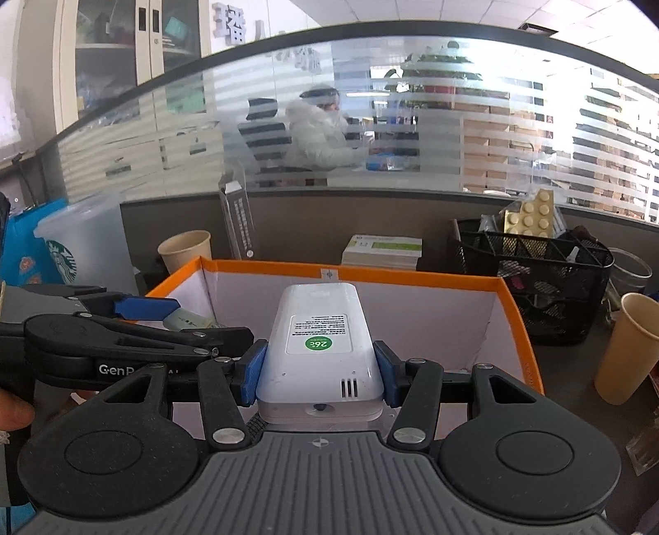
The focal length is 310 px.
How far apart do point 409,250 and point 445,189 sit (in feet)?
0.299

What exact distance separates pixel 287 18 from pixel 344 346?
12.255ft

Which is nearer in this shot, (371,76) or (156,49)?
(371,76)

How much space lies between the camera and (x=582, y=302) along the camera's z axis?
0.242 meters

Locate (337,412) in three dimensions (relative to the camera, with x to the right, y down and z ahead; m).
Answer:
(0.007, 0.050, 0.103)

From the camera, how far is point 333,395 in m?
0.102

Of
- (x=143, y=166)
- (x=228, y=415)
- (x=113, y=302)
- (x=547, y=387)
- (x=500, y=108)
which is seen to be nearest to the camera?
(x=228, y=415)

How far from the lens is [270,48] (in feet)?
1.062

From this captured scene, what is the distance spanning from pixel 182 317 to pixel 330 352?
155 mm

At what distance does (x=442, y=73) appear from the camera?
0.282 m

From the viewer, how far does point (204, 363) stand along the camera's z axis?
0.093m

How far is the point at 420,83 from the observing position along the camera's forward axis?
0.976 feet

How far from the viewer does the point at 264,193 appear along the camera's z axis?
1.392 ft

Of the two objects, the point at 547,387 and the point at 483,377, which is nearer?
the point at 483,377

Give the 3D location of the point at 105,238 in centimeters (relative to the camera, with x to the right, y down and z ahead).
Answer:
(-30.4, -5.0, 36.0)

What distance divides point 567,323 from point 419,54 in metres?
0.354

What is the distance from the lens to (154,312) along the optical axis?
0.719ft

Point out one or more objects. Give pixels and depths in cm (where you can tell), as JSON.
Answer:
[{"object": "white remote control", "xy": [319, 342], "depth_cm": 12.4}, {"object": "clear plastic cup", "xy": [82, 247]}, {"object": "black mesh basket", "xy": [531, 280]}, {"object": "box stand paper cups", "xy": [626, 350]}]
